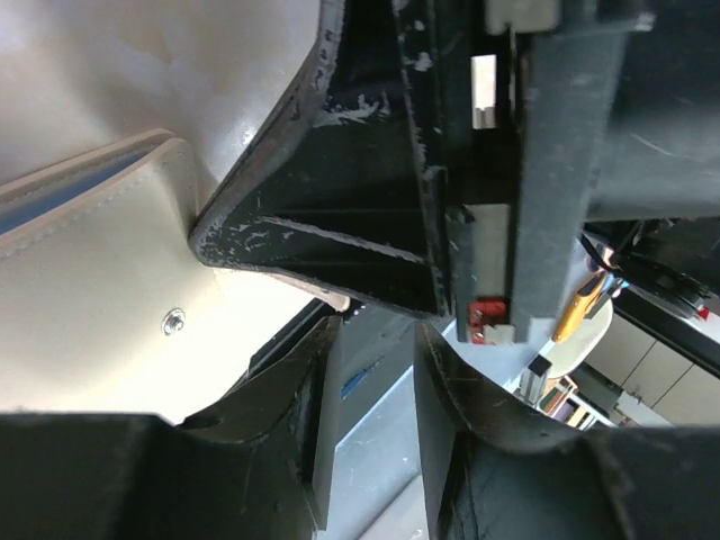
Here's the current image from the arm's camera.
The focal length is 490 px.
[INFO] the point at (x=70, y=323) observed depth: 0.128 m
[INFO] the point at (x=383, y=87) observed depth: 0.083 m
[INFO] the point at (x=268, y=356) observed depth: 0.238 m
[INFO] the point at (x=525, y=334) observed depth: 0.108 m
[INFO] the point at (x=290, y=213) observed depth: 0.125 m
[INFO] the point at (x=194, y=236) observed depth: 0.143 m
